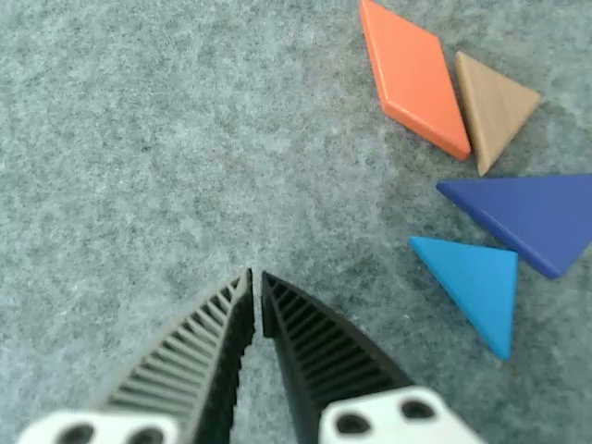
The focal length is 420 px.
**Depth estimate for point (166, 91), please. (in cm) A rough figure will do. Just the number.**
17

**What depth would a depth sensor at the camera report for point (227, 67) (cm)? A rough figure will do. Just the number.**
17

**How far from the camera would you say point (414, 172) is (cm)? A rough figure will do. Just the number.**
15

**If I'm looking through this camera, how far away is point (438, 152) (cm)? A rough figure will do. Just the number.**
15

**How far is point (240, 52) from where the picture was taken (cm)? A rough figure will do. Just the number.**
17

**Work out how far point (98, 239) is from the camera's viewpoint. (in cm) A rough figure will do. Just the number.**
16

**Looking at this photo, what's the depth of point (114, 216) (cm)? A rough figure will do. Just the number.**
16

